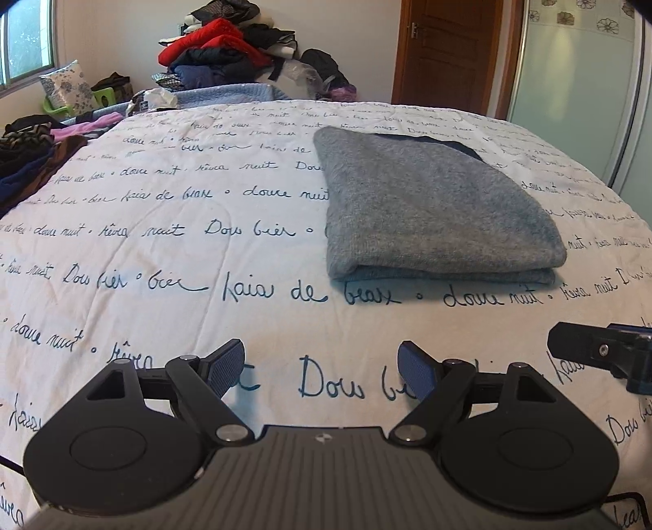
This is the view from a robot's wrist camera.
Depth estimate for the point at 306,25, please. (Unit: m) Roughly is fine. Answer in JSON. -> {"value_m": 1.76}
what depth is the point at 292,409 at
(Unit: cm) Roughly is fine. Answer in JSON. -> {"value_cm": 15}
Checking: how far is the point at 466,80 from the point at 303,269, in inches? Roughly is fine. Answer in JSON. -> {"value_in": 108}
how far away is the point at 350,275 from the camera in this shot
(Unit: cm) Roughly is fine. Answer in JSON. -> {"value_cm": 21}
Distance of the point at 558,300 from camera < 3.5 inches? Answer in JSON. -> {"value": false}
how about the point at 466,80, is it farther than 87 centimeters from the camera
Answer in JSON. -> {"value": true}
